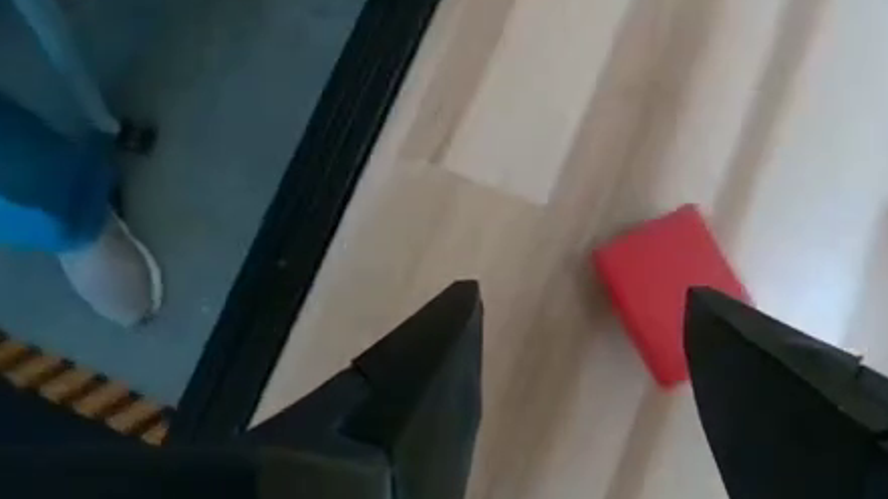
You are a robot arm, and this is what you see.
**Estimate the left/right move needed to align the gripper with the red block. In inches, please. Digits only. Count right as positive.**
0.9

